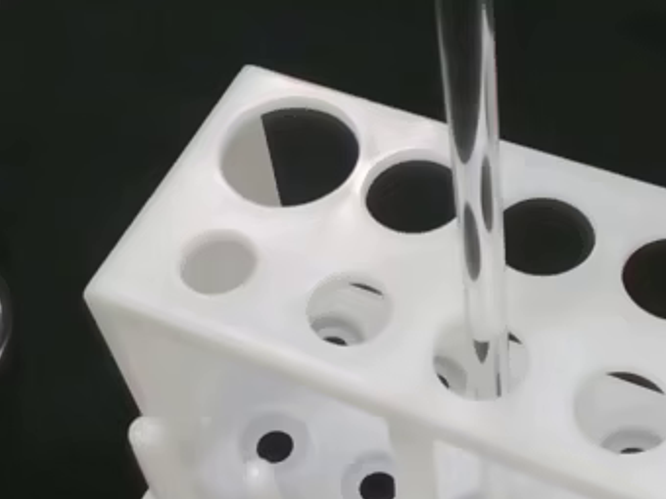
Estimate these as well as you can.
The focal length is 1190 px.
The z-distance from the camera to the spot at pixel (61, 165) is 15.6 in.
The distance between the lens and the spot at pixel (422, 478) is 9.8 in.
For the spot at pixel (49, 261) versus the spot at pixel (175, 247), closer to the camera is the spot at pixel (175, 247).
